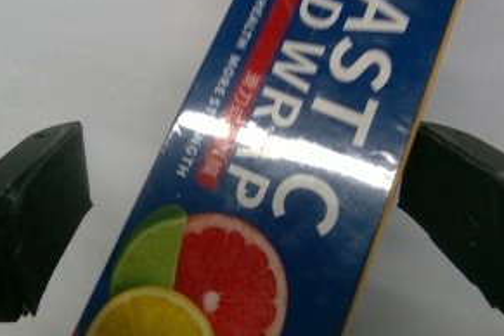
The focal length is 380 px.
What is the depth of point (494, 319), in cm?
11.9
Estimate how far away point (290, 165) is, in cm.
8.3
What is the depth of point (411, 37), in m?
0.087
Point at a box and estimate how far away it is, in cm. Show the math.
Location: (245, 248)
Endpoints: (189, 95), (398, 169)
Apparent size = √((398 - 189)² + (169 - 95)²) = 222 px
Real size ≈ 4.9 cm
Depth = focal length × real size / apparent size = 380 × 4.9 / 222 = 8.4 cm
